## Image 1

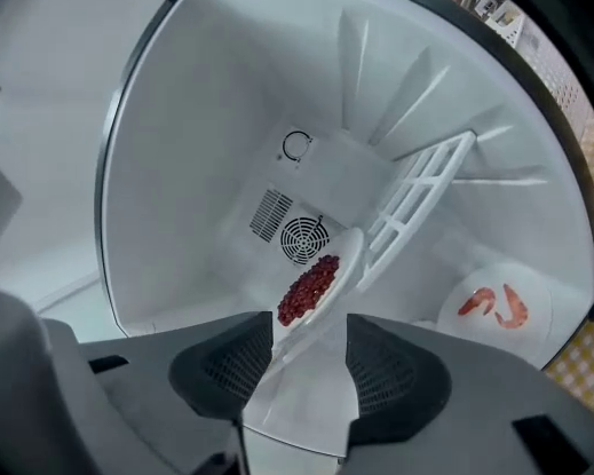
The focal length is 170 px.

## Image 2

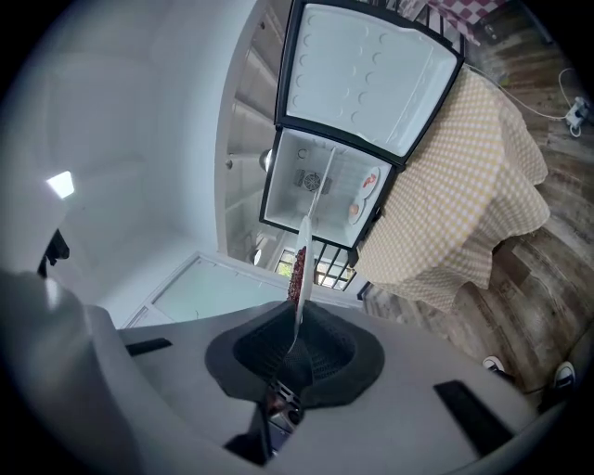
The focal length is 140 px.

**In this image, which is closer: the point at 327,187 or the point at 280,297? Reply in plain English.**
The point at 327,187, I think.

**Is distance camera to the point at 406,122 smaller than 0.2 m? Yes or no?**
No

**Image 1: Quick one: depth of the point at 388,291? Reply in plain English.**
It's roughly 0.272 m from the lens.

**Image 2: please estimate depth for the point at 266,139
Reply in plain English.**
It's 4.486 m away.

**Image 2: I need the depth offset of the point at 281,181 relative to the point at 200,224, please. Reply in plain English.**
I'd say -1.154 m.

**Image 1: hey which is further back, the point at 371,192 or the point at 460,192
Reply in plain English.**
The point at 371,192 is deeper.

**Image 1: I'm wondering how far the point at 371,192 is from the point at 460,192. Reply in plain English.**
Estimated: 0.119 m.

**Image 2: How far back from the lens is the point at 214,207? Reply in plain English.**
Around 1.595 m.

